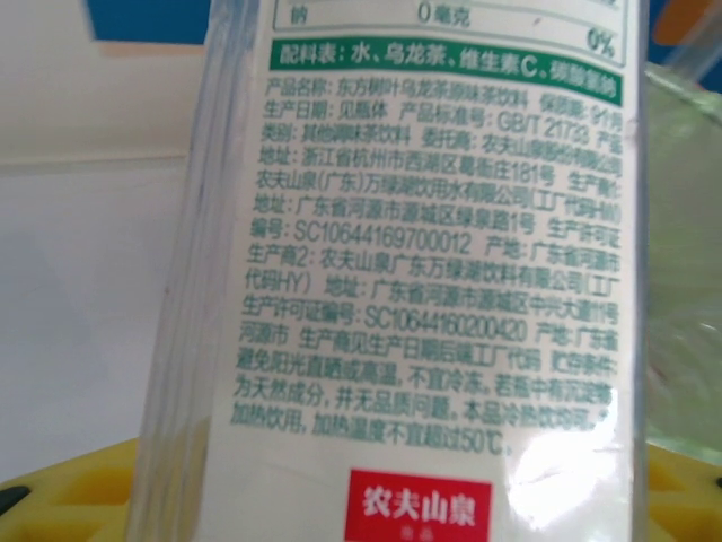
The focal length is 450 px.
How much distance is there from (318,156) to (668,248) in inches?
12.48

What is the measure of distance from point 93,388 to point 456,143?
0.390m

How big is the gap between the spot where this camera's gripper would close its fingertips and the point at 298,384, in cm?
4.6

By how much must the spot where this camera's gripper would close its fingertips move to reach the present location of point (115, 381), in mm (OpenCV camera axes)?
(-203, 56, 266)

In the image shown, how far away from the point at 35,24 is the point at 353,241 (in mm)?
466

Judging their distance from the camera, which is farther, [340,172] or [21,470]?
[21,470]

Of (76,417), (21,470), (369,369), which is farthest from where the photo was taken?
(76,417)

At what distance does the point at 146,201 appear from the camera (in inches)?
18.28

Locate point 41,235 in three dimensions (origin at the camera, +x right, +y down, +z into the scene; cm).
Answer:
(-30.2, -3.3, 41.4)

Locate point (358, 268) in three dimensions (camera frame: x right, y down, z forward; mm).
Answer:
(0, 0, 55)

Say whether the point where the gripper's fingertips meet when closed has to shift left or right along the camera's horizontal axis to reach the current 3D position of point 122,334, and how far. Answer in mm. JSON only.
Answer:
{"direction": "left", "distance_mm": 209}

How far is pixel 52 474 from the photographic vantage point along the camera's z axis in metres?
0.067

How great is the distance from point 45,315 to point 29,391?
2.59 inches

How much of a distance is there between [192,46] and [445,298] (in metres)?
0.470

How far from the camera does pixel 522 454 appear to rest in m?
0.050

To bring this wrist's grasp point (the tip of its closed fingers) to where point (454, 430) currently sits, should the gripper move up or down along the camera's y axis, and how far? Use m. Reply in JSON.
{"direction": "up", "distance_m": 0.016}

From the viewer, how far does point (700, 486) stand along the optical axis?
0.061 meters

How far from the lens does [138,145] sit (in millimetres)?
497

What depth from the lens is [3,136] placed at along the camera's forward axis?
17.25 inches

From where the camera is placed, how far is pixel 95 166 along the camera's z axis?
47.3 centimetres

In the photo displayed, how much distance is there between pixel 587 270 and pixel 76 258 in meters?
0.461

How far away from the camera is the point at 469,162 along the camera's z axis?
56 millimetres

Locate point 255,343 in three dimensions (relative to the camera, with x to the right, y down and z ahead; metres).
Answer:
(-0.013, 0.009, 0.054)

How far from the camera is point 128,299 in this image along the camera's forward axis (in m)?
0.400

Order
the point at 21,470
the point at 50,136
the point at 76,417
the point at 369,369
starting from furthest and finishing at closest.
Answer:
the point at 50,136 → the point at 76,417 → the point at 21,470 → the point at 369,369

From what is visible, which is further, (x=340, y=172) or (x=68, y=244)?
(x=68, y=244)

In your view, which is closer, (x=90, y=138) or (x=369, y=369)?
(x=369, y=369)
